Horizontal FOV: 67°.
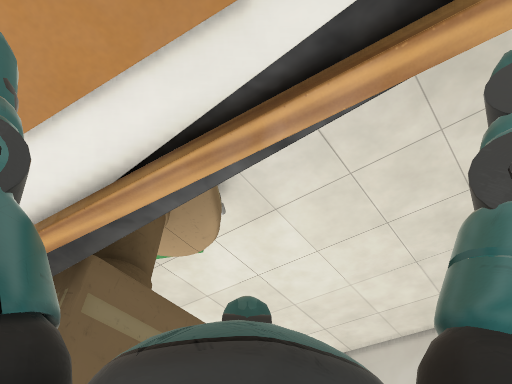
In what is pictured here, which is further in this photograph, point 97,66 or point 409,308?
point 409,308

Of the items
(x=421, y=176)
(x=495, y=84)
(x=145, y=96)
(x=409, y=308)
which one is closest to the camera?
(x=495, y=84)

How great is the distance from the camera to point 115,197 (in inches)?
12.65

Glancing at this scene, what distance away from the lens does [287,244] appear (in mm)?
1563

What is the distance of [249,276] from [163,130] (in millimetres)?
1489

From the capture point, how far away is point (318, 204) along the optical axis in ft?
4.60

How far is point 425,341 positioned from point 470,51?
1535 millimetres

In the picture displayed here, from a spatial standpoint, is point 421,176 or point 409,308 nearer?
point 421,176

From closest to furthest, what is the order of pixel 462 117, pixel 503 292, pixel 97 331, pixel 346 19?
pixel 503 292, pixel 346 19, pixel 97 331, pixel 462 117

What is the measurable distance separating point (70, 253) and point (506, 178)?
0.42 meters

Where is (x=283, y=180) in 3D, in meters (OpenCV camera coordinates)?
(0.093, -0.039, 1.325)

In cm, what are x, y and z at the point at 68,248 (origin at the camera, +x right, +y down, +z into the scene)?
(-19.3, 5.8, 40.2)

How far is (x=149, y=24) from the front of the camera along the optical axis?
8.92 inches

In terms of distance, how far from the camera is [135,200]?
32.4 centimetres

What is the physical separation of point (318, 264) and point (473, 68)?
0.94m

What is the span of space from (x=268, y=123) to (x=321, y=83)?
0.04 meters

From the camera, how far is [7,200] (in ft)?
0.22

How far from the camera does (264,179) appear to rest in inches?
52.12

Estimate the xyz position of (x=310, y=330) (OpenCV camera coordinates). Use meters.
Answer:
(0.287, 0.730, 2.055)

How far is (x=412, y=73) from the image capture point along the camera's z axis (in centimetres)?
24.3

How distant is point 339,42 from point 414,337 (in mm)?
2134

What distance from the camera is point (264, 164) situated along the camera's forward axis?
127.8 centimetres

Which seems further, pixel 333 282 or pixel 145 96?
pixel 333 282
